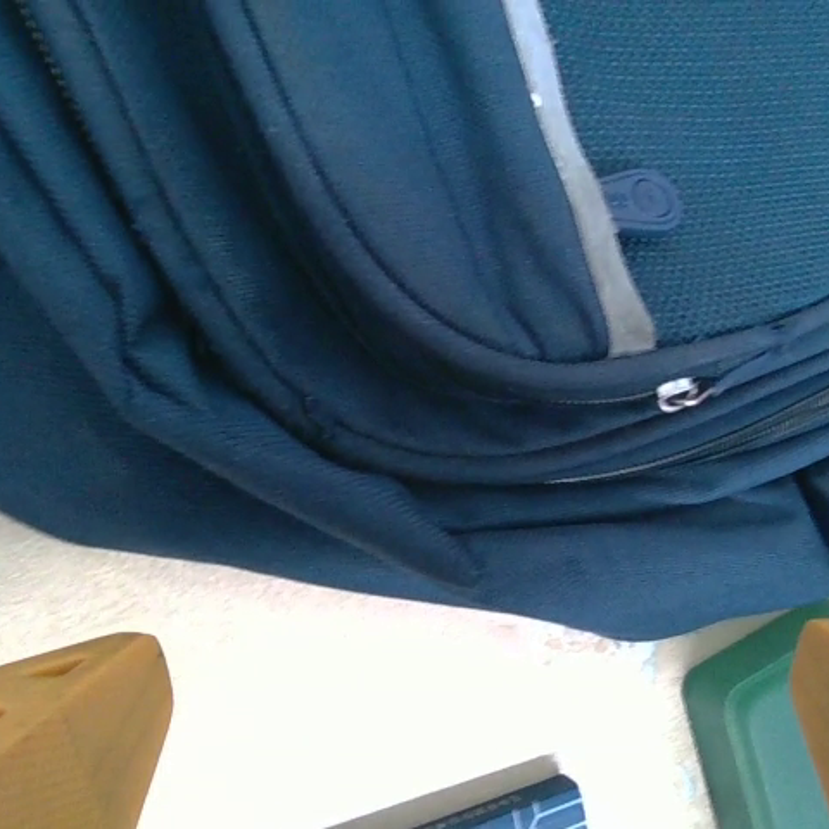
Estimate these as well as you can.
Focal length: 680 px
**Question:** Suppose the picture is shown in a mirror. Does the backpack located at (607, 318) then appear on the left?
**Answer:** yes

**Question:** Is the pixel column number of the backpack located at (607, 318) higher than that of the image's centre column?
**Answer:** yes

